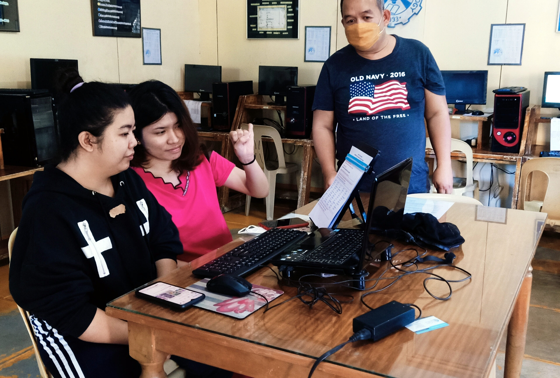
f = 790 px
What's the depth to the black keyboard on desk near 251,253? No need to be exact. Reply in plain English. Roughly 2.3m from the viewpoint.
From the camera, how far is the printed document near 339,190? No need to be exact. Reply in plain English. About 2.4m.
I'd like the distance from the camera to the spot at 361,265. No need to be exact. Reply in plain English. Looks like 2.1m.
